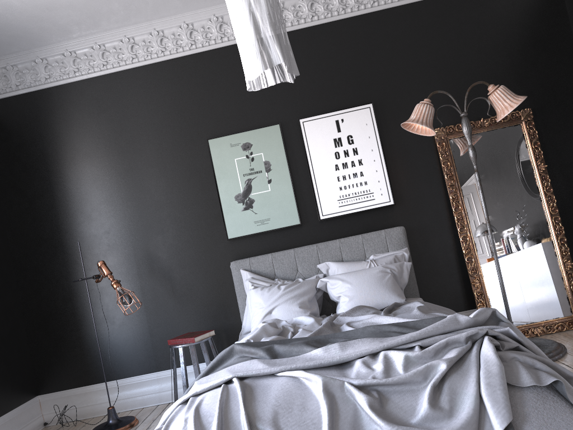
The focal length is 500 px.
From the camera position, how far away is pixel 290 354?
9.67 ft

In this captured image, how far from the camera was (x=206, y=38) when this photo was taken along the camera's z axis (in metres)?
5.19

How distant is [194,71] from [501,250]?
3615 millimetres

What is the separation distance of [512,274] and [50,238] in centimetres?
475

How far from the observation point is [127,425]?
4.52 m

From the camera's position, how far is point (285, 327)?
3.69 metres

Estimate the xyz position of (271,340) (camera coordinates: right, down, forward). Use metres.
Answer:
(-0.10, 0.78, 3.35)

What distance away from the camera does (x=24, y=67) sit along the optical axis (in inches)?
209

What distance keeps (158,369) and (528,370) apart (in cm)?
386

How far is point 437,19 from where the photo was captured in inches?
200

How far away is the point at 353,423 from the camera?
234cm

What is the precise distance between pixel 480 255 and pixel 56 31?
188 inches

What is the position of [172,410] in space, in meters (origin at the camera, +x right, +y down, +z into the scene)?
(-0.64, 1.04, 2.78)

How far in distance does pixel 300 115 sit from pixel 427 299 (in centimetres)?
228

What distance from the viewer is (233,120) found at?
5.20 metres

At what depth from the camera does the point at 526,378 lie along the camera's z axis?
2.31 metres

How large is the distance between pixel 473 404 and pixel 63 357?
4437 millimetres

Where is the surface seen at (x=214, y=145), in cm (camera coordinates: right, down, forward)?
(-75, -83, 515)
